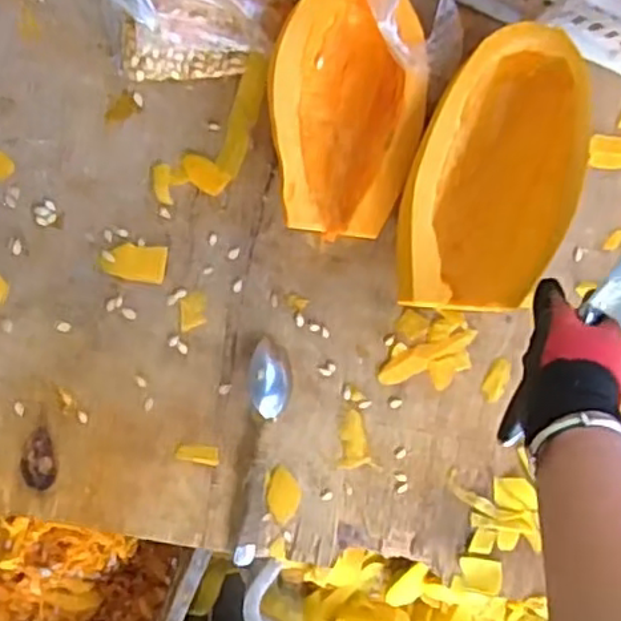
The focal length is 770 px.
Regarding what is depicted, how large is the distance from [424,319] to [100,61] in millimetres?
372

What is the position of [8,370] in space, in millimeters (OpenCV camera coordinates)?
(-268, 53, 676)

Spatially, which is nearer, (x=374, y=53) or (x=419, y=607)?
(x=374, y=53)

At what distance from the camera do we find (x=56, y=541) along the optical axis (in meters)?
0.785

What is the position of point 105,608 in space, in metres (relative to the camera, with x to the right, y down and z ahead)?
(-0.232, 0.337, 0.863)

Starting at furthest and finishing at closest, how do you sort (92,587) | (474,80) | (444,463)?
(92,587) > (444,463) > (474,80)

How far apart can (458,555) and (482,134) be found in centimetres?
39.8

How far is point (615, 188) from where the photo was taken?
76.0 cm

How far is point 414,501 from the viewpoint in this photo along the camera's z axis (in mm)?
741

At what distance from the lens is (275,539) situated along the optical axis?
717 millimetres

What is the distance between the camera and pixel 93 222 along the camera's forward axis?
2.223 ft

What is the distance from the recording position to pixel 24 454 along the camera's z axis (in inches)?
26.54

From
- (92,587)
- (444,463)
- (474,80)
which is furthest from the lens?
(92,587)

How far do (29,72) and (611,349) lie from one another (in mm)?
528

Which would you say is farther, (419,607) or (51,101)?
(419,607)

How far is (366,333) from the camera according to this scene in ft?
2.355

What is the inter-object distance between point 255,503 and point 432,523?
0.580 feet

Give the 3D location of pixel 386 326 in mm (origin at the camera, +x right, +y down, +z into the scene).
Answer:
(71, 15, 721)

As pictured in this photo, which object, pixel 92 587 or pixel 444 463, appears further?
pixel 92 587

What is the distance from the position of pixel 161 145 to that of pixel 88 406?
239mm

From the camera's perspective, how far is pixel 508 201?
69.7 cm

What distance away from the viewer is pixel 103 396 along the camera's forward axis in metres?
0.679

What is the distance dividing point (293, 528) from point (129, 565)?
0.846 ft
